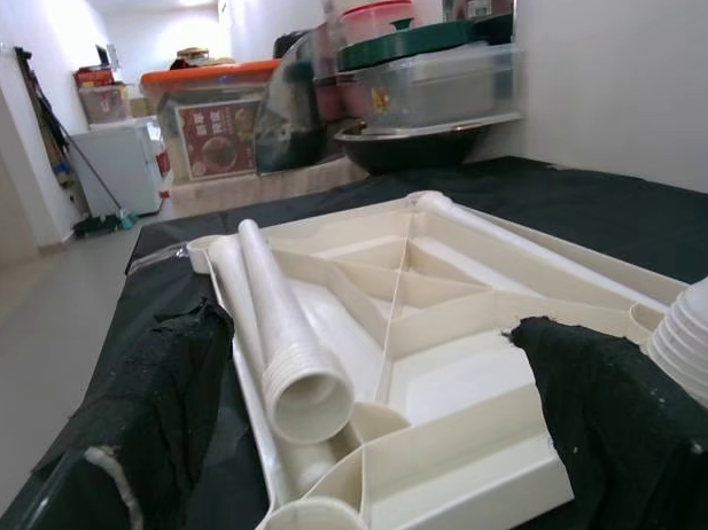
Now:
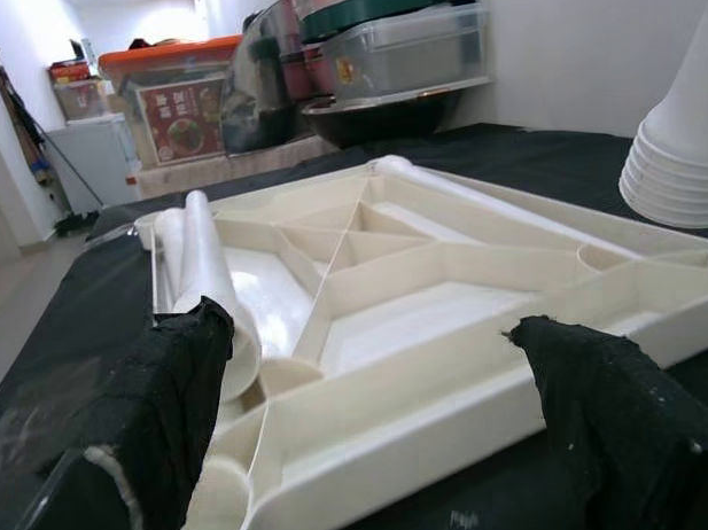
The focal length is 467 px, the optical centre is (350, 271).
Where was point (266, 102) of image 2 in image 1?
[298, 123]
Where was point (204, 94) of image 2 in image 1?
[240, 114]
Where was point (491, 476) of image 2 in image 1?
[569, 527]
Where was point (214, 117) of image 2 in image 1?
[247, 136]
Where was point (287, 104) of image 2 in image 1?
[317, 126]
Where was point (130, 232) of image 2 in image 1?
[178, 253]
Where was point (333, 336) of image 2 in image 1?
[399, 378]
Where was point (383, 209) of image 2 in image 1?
[428, 247]
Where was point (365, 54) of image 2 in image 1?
[402, 87]
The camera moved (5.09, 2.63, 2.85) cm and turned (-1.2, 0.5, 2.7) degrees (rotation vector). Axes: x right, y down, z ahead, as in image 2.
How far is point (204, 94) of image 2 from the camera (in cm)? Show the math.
Match in image 1: (240, 114)
Lens distortion: small
Without the rotation = (240, 114) rotated by (1.2, -0.5, -2.7) degrees = (227, 108)
Shift in x = 227 − 204 = 23 px
Pixels from centre = 227 − 350 = -123 px
Depth = (focal length × move right − pixels from centre × move ahead) / shift = (467 × 5.09 − (-123) × 2.85) / 23 = (2377.03 − (-350.55)) / 23 = 2727.58 / 23 = 118.6 cm
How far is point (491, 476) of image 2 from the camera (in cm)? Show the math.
Match in image 1: (569, 527)
Lens distortion: small
Without the rotation = (569, 527) rotated by (1.2, -0.5, -2.7) degrees = (573, 503)
Shift in x = 573 − 491 = 82 px
Pixels from centre = 573 − 350 = 223 px
Depth = (focal length × move right − pixels from centre × move ahead) / shift = (467 × 5.09 − 223 × 2.85) / 82 = (2377.03 − 635.55) / 82 = 1741.48 / 82 = 21.2 cm
